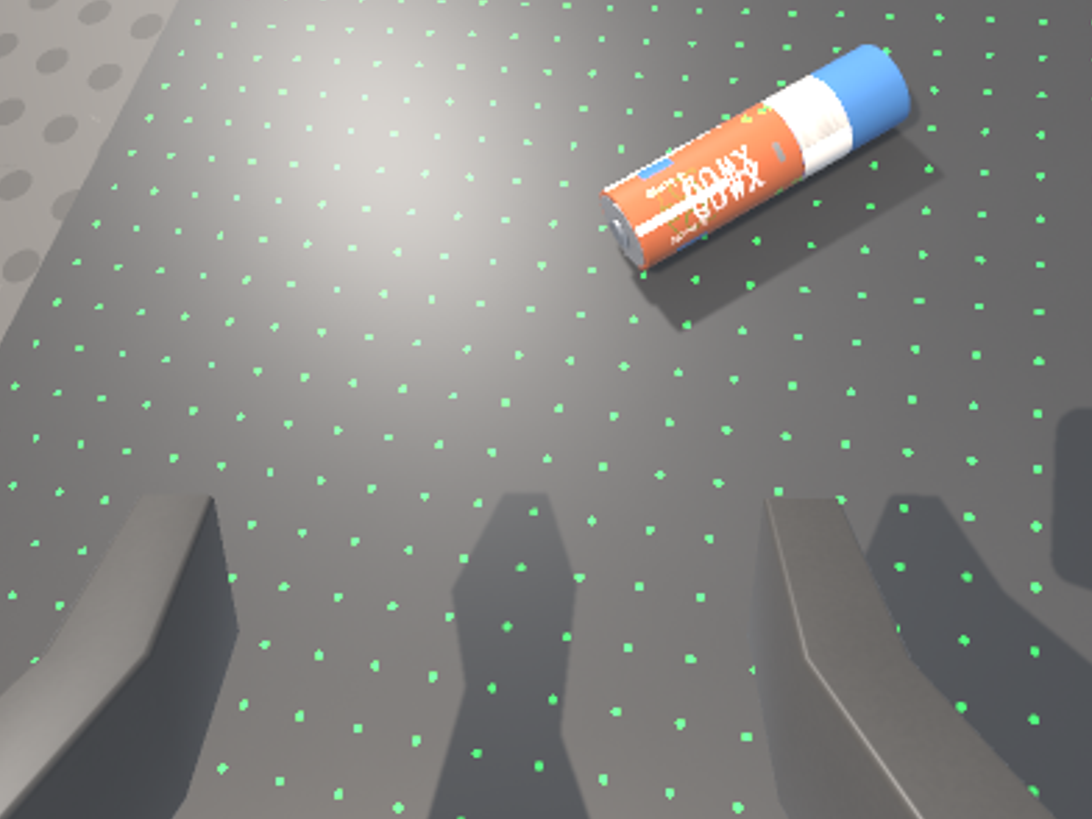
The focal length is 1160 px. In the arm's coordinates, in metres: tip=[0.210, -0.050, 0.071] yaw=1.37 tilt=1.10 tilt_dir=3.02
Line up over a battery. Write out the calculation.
Battery: pixel (756, 154)
Spot straight below the gripper: (572, 705)
Error right in the picture ≈ 0.040 m
Error up in the picture ≈ 0.102 m
Picture right, in the arm's axes = (cos(yaw), sin(yaw)) = (cos(1.37), sin(1.37)) = (0.199, 0.980)
Picture up, in the arm's axes = (-sin(yaw), cos(yaw)) = (-0.980, 0.199)
Move = error right × picture right + error up × picture up = 0.040 × (0.199, 0.980) + 0.102 × (-0.980, 0.199) = (-0.092, 0.059) m
Goal = tip + move = (0.210, -0.050) + (-0.092, 0.059) = (0.118, 0.009) m
Distance to move = √((-0.092)² + 0.059²) = 0.109 m
Lined up before the move (within 0.02 m)? 0.109 ≥ 0.02, so no
